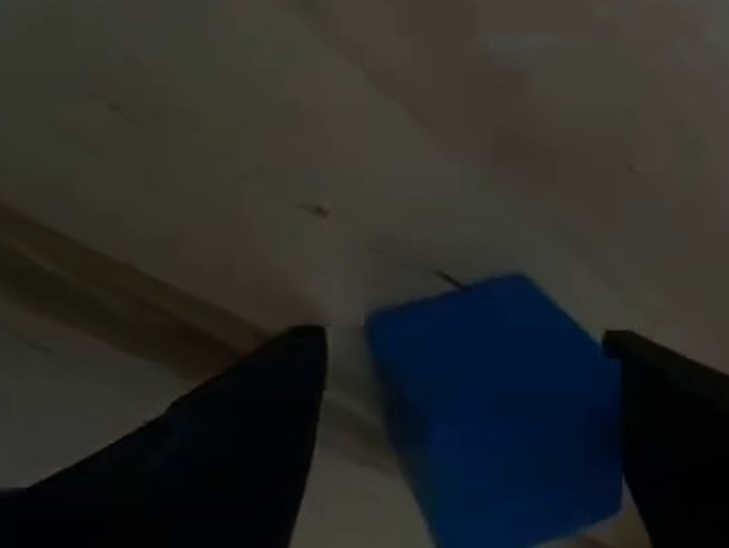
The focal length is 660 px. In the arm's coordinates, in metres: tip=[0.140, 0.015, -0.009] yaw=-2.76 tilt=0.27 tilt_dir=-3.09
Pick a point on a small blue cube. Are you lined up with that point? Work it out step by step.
Small blue cube: pixel (496, 418)
Going straight down, the gripper lands at: (466, 350)
Gap right in the picture ≈ -0.004 m
Gap up in the picture ≈ 0.005 m (measured parallel to the ground, though from here the point appears below the landing spot)
Picture right, in the arm's axes = (cos(yaw), sin(yaw)) = (cos(-2.76), sin(-2.76)) = (-0.928, -0.372)
Picture up, in the arm's axes = (-sin(yaw), cos(yaw)) = (0.372, -0.928)
Move = gap right × picture right + gap up × picture up = -0.004 × (-0.928, -0.372) + 0.005 × (0.372, -0.928) = (0.006, -0.003) m
Goal = tip + move = (0.140, 0.015) + (0.006, -0.003) = (0.146, 0.012) m
Distance to move = √(0.006² + (-0.003)²) = 0.007 m
Lined up (within 0.02 m)? 0.007 < 0.02, so yes
